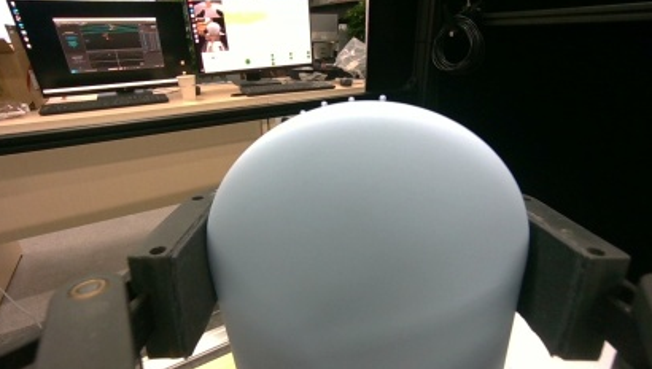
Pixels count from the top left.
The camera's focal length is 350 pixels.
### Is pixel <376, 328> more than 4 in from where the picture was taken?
no

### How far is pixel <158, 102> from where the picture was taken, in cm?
140.7 cm

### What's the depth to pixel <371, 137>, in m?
0.074 m

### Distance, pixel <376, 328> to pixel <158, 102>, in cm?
154.9 cm

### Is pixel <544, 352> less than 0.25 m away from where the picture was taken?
no

